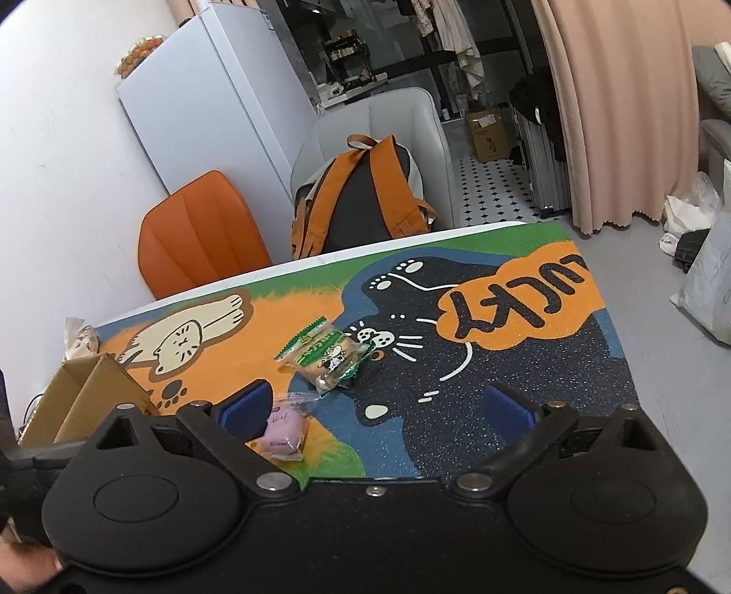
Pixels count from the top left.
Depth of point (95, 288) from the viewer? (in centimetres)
82.1 centimetres

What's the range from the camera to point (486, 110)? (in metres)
2.206 metres

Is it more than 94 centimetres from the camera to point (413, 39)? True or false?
true

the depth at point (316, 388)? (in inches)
10.9 inches

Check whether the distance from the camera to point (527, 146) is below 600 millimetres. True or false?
false

